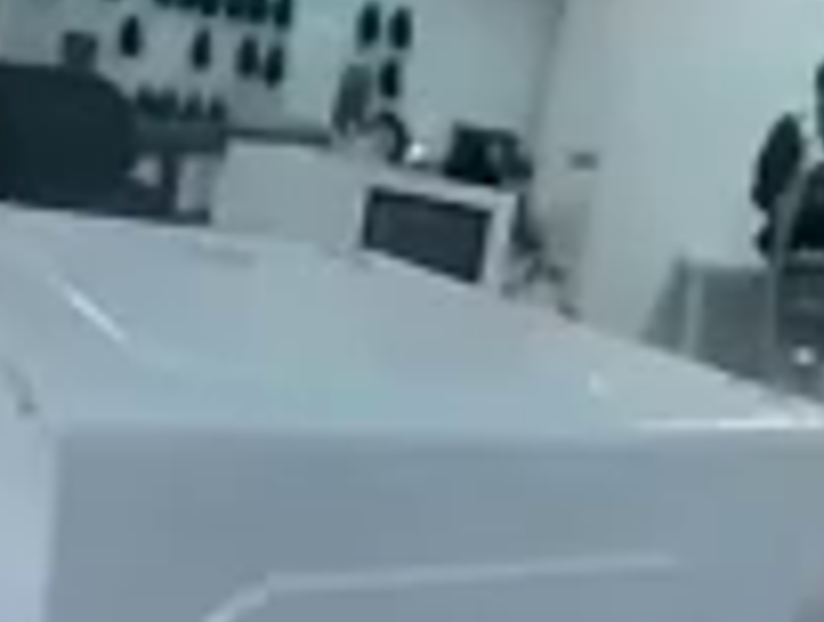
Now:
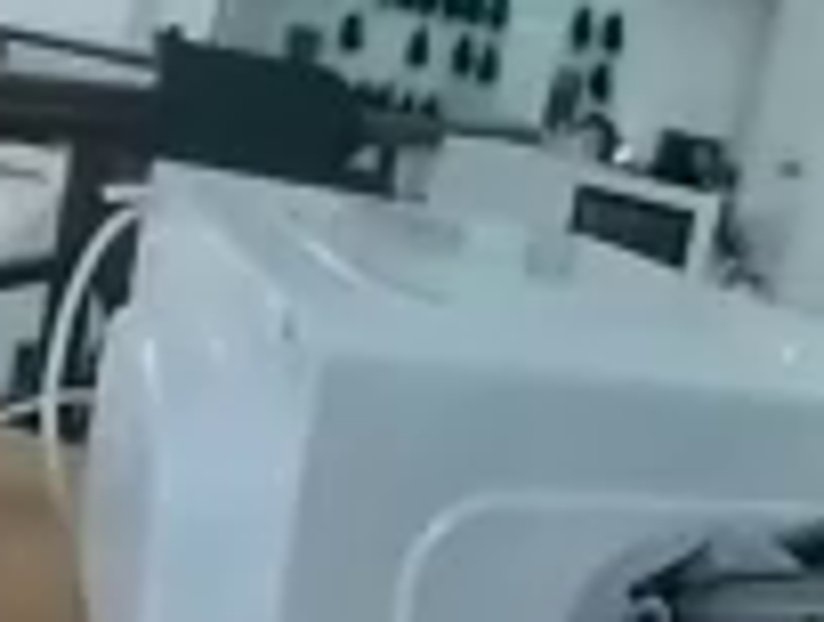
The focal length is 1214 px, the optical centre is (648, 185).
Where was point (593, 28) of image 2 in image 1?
[380, 24]
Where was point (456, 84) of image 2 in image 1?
[241, 87]
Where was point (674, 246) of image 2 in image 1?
[470, 251]
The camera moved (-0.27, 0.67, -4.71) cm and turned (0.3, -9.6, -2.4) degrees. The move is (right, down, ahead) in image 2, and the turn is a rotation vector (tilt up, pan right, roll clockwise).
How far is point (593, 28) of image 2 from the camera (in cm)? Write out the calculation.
Match in image 1: (380, 24)
Lens distortion: small
Corrected for the turn = (380, 24) rotated by (-0.3, 9.6, 2.4) degrees = (594, 27)
Shift in x = 594 - 593 = 1 px, too small to triangulate
Estimated depth ~ 569.3 cm
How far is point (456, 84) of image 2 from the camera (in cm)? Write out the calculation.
Match in image 1: (241, 87)
Lens distortion: too large to triangulate
Estimated depth ~ 578.2 cm
